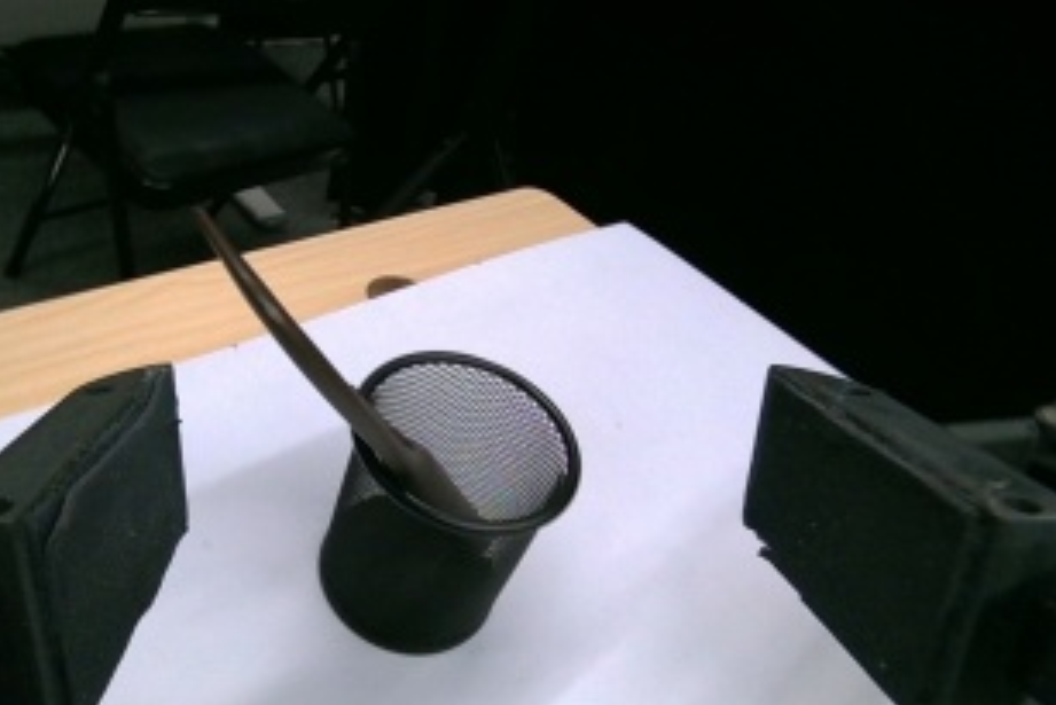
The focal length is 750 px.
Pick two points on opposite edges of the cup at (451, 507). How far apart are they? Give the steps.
True size ≈ 12.4 cm
Edges: (417, 650), (486, 362)
Apparent size = sqrt((486 - 417)^2 + (650 - 362)^2) = 296 px
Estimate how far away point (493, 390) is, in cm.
31.5
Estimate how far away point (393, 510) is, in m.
0.263
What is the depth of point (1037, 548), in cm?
6.8
